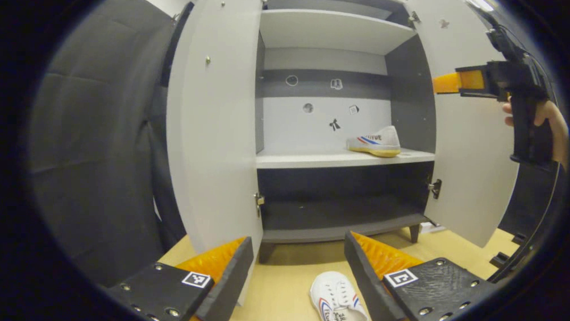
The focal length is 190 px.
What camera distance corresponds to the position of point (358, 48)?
55.1 cm

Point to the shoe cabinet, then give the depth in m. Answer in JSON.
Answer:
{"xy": [332, 112], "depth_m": 0.646}

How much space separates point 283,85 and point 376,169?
511mm

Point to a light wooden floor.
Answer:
[282,305]

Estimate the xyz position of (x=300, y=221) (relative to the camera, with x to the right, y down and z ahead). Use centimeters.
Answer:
(3.9, 18.8, 46.5)

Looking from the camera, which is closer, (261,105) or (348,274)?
(348,274)

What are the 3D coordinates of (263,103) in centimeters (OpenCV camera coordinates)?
(-8.0, -23.4, 63.5)

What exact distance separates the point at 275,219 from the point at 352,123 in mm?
486

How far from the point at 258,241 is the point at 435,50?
0.75 meters

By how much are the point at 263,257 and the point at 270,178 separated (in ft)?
1.06

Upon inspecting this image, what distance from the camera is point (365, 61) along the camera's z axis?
23.04 inches

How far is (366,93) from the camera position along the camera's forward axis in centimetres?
62.3

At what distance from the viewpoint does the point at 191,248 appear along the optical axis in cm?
50.4

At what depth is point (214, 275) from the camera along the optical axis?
8.8cm

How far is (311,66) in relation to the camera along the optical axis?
596 mm

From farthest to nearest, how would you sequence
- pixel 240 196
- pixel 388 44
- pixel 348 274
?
pixel 388 44 > pixel 348 274 > pixel 240 196

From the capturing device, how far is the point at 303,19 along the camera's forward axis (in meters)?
0.39

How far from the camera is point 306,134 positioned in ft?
2.19

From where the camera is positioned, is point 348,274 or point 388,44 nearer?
point 348,274
